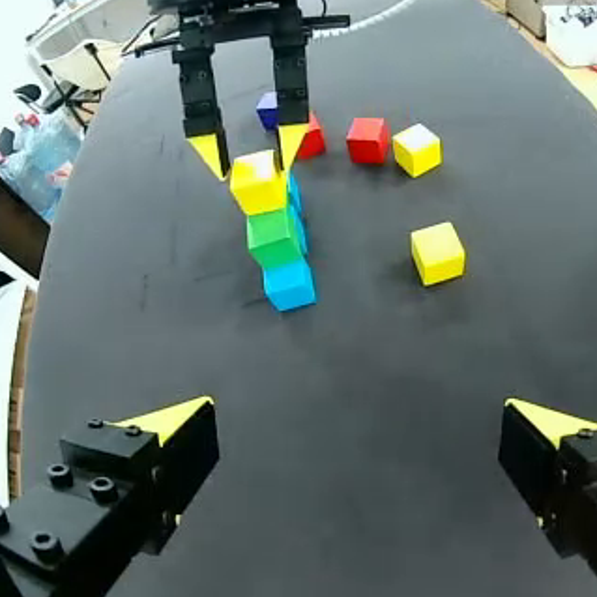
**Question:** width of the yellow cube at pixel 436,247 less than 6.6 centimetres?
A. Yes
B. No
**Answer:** A

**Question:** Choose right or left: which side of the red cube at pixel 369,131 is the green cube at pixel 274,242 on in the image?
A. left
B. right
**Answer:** A

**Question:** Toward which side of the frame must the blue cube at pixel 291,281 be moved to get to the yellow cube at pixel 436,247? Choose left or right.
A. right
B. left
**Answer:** A

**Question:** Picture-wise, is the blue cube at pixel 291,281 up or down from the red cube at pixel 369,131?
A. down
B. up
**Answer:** A

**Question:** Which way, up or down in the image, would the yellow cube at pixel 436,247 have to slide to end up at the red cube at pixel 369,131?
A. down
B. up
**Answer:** B

